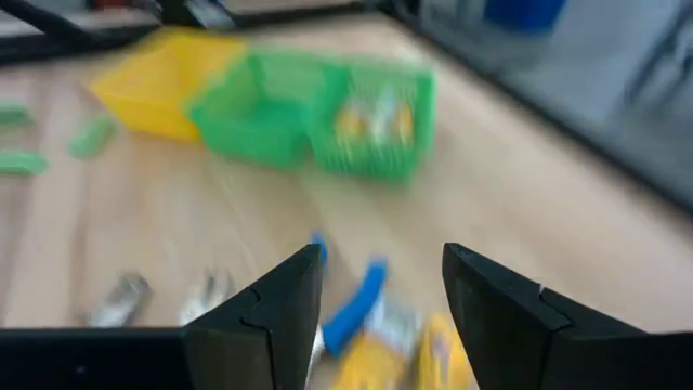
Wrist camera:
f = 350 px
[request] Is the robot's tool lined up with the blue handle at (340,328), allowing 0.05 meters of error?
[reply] no
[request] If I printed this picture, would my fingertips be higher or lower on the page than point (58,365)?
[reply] higher
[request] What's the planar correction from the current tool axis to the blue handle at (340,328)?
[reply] left: 0.016 meters, down: 0.100 meters
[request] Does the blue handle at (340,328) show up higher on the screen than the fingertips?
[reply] no
